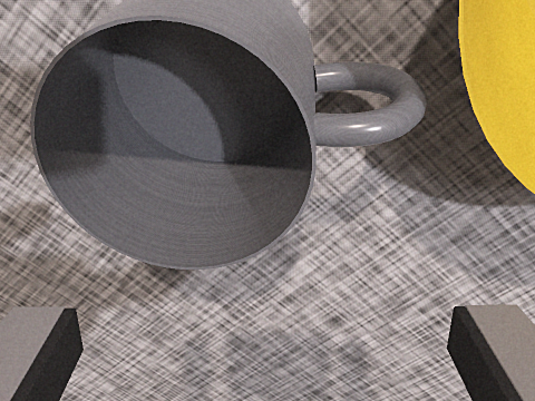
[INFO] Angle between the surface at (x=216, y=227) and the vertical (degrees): 0
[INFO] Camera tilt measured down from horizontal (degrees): 56
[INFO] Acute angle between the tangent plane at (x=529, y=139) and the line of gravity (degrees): 25
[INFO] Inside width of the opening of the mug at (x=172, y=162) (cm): 8.0
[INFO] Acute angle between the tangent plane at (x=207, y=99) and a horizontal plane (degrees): 0
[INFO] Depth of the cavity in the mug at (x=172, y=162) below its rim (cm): 7.0
